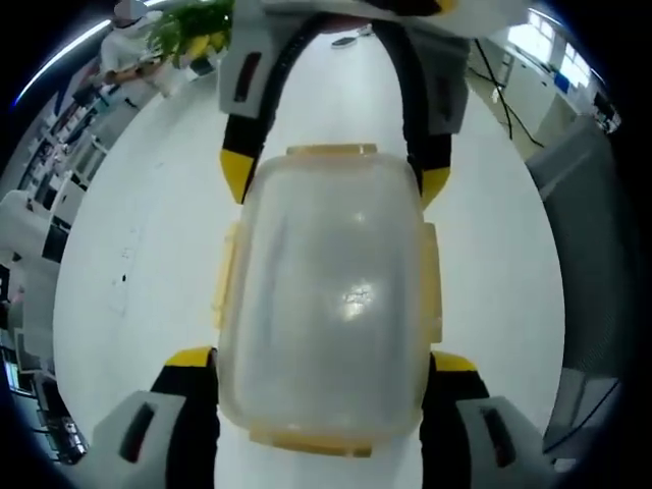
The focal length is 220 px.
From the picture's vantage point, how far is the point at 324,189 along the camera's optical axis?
16.1 cm

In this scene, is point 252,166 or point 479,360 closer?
point 252,166

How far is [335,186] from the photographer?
160 mm

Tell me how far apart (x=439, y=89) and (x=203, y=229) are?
0.243 m

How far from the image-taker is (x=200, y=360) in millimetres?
81

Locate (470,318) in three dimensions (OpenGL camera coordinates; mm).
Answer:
(126, -57, -148)

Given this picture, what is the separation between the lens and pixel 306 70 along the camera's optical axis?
1.098 feet

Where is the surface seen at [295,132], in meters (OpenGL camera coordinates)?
(-0.036, 0.155, -0.248)

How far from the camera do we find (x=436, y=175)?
0.109 meters

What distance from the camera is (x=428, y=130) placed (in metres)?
0.088

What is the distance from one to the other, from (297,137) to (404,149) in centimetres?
13.3

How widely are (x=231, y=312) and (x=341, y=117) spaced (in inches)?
10.49

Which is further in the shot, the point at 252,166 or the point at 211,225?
the point at 211,225

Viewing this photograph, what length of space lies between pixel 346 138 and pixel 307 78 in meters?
0.220

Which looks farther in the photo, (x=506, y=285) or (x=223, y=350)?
(x=506, y=285)

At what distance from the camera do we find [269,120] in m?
0.089

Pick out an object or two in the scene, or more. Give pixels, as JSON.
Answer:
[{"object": "white tabletop", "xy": [133, 264]}, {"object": "clear plastic container", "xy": [331, 296]}]

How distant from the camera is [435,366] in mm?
79
